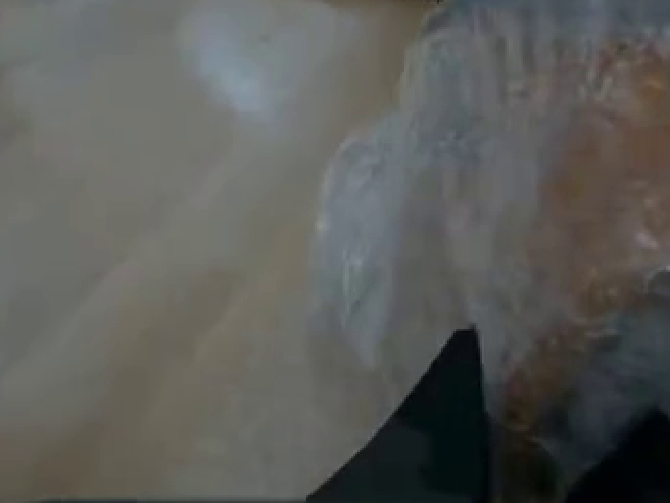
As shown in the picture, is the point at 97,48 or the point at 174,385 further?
the point at 97,48

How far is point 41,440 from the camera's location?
196 millimetres

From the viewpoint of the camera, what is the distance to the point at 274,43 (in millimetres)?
390

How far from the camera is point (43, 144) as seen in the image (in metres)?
0.308

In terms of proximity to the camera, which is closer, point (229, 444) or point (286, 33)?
point (229, 444)

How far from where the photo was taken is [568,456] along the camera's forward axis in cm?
7.0

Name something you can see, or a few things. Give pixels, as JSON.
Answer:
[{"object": "bubble wrap", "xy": [642, 199]}]

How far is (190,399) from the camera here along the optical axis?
204 mm

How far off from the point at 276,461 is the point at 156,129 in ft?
0.606

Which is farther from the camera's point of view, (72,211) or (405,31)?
(405,31)

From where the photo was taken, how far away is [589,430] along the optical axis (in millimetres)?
68

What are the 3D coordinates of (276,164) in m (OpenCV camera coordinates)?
(-0.024, -0.038, 0.297)

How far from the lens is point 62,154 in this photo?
0.302 metres

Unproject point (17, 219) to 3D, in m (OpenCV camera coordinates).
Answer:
(-0.117, -0.012, 0.269)

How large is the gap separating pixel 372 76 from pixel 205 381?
0.694ft

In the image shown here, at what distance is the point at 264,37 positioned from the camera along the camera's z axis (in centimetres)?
39.4

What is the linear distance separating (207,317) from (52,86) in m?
0.183

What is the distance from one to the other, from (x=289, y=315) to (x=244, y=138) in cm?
11.5
